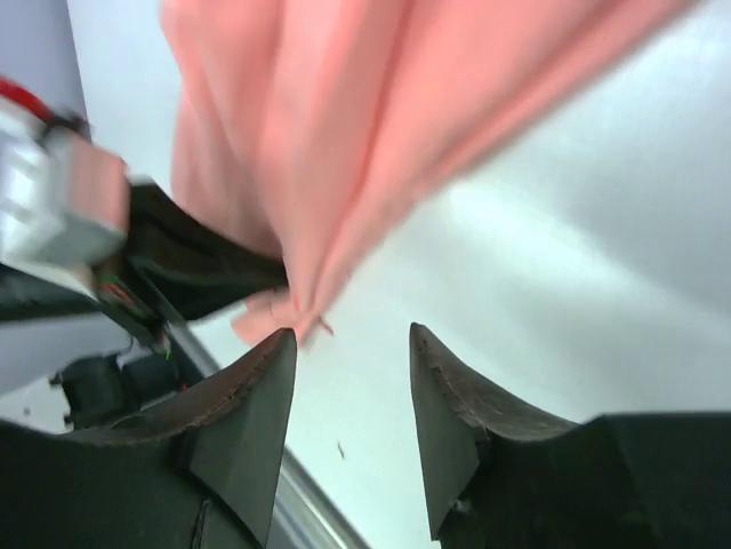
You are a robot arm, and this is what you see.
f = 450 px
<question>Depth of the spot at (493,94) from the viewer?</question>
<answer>approx. 0.181 meters</answer>
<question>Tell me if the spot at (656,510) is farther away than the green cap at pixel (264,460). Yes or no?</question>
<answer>can't see any green cap</answer>
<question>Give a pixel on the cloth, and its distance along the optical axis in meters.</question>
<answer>(342,116), 0.218 meters</answer>
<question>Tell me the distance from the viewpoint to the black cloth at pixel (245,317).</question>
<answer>not in this picture</answer>
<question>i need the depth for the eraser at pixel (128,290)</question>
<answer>no eraser visible</answer>
